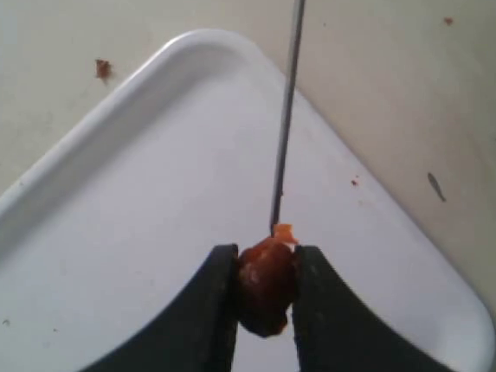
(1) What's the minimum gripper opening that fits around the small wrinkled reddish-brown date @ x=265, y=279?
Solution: 0.016 m
